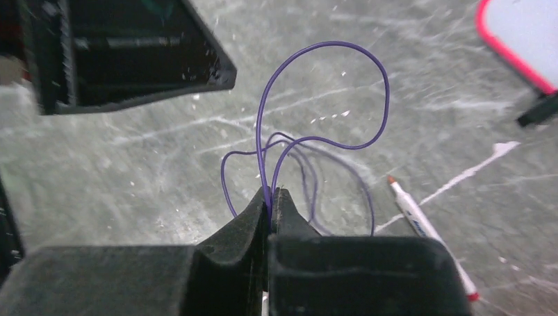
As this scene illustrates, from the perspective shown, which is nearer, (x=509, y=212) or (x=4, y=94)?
(x=509, y=212)

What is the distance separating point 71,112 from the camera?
102 millimetres

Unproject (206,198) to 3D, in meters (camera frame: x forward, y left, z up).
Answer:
(0.275, 0.065, -0.037)

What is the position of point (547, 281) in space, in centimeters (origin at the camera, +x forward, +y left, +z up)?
(22.6, -20.8, -9.6)

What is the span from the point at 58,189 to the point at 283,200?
0.280 meters

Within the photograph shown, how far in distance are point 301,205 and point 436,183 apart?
116 mm

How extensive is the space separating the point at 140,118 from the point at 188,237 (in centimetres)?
12.7

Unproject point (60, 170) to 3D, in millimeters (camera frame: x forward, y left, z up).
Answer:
(300, 216, -12)

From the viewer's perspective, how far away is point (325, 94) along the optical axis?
0.280 m

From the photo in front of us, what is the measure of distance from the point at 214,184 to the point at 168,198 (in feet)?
0.148

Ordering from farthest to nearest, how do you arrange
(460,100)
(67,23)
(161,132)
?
(161,132)
(460,100)
(67,23)

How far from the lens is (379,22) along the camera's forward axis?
287 mm

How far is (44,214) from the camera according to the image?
293mm

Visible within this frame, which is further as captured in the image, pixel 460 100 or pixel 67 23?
pixel 460 100

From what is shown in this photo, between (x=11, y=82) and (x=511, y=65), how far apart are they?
1.124 ft

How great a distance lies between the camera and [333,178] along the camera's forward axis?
26.4 centimetres

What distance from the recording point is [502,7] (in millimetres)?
232

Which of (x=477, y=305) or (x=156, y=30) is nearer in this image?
(x=156, y=30)

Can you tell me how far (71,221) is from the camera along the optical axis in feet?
0.945

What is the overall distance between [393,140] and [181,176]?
0.641 feet

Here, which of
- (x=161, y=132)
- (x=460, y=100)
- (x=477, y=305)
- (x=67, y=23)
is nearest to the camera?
(x=67, y=23)

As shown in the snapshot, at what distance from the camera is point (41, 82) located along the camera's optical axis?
0.302 ft

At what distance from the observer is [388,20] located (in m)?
0.287
